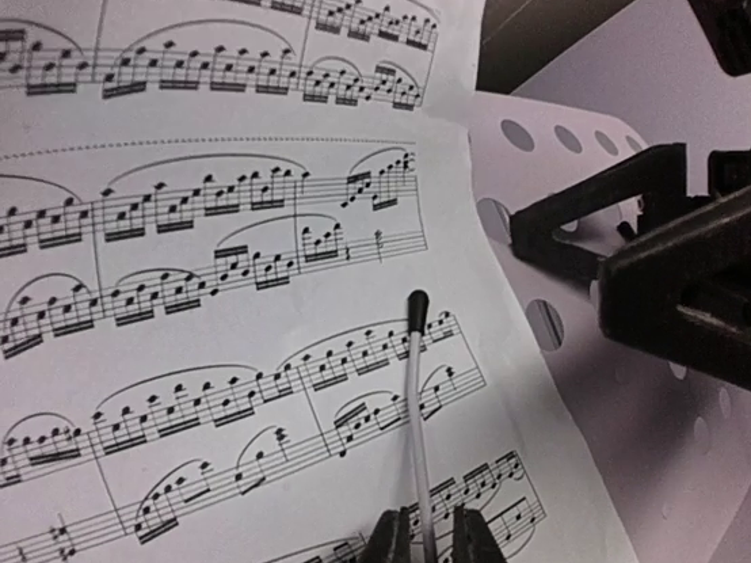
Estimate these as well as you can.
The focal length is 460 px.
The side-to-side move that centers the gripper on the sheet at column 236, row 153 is 0.051 metres left.
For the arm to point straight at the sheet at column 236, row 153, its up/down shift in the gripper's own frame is 0.073 metres up.
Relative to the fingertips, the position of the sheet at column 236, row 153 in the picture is higher.
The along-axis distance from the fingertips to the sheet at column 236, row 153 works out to 0.053 metres.
